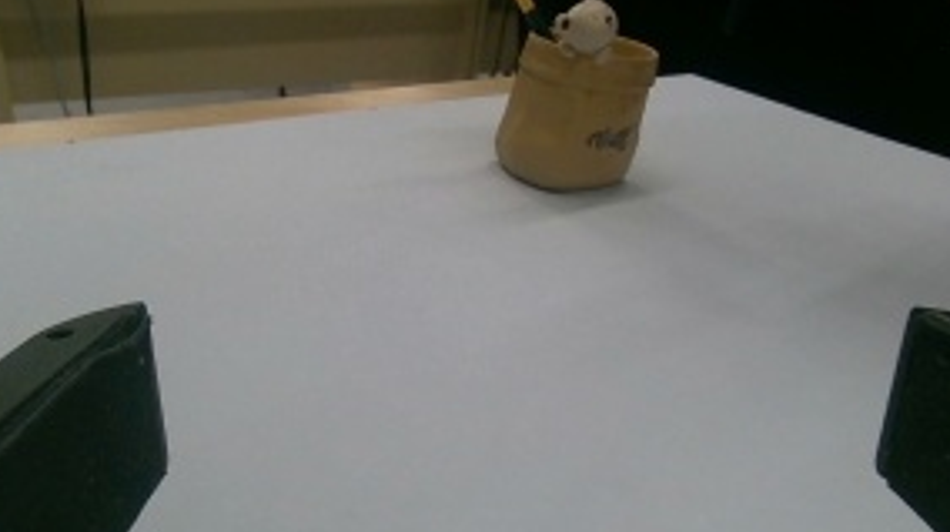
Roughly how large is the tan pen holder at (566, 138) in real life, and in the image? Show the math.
True size ≈ 7.1 cm
Edges: (554, 187), (588, 58)
Apparent size = sqrt((588 - 554)^2 + (187 - 58)^2) = 133 px
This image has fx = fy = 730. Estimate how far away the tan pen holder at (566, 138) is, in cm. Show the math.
Depth = focal length * true size / apparent size = 730 * 7.1 / 133 = 39.0 cm
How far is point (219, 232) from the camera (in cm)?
32.6
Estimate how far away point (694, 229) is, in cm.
40.1
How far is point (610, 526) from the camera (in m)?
0.207
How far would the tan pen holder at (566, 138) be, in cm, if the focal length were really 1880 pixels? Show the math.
Depth = focal length * true size / apparent size = 1880 * 7.1 / 133 = 100.4 cm
